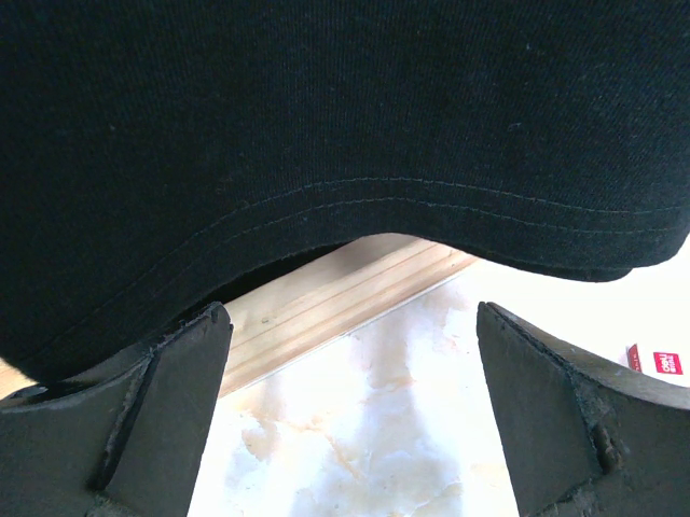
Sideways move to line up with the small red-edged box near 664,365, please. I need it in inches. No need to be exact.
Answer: right by 6 in
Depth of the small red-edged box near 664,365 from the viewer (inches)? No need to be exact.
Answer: 7 in
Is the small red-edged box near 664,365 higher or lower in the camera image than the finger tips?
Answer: lower
